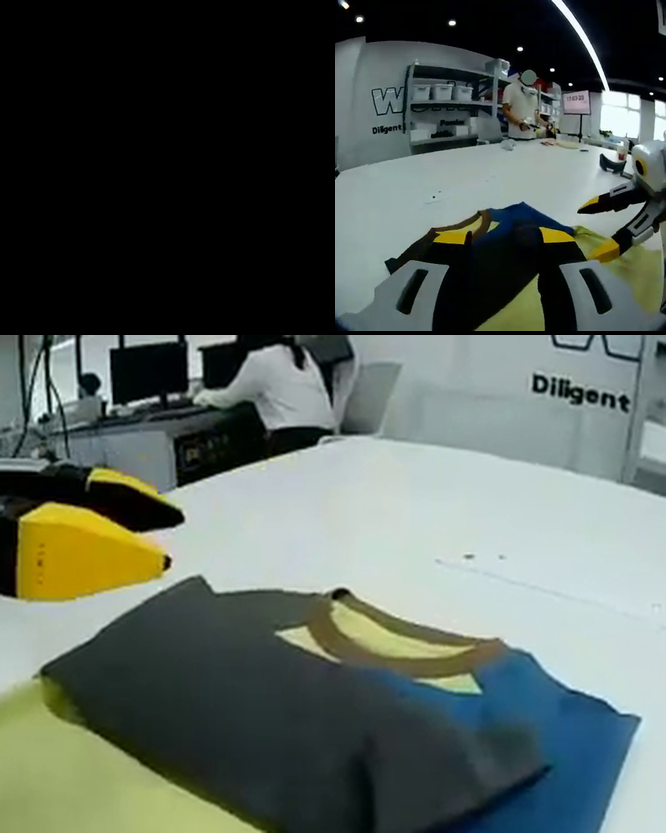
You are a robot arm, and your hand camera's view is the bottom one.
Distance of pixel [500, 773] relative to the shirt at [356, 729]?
0.075 m or so.
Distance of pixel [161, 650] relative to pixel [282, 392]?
1.916 m or so.
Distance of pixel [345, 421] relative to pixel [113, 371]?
1.405 m or so.
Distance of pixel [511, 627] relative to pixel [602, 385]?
2.415 m or so.
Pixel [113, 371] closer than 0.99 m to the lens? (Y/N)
N
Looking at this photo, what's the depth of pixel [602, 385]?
Looks like 2.067 m.
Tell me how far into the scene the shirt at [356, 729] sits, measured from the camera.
I'd estimate 0.231 m.
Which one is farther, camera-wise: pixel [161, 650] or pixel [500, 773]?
Pixel [161, 650] is deeper.
